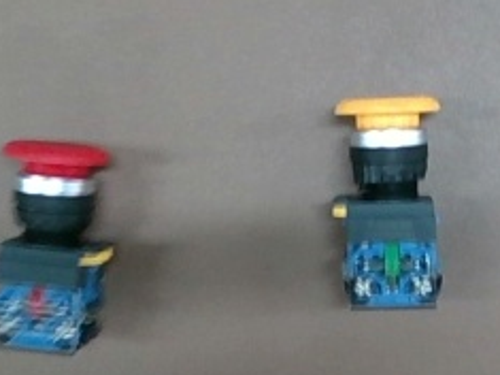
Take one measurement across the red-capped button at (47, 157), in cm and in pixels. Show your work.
True size ≈ 3.8 cm
Endpoints: (4, 154), (108, 163)
Size in the image = √((108 − 4)² + (163 − 154)²) = 104 px
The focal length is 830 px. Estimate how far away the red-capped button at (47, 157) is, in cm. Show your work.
Distance = focal length × true size ÷ size in the image = 830 × 3.8 ÷ 104 = 30.3 cm
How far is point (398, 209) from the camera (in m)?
0.308
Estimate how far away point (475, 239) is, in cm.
33.4
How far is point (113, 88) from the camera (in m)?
0.329
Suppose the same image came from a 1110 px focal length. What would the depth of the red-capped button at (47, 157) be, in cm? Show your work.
Distance = focal length × true size ÷ size in the image = 1110 × 3.8 ÷ 104 = 40.6 cm
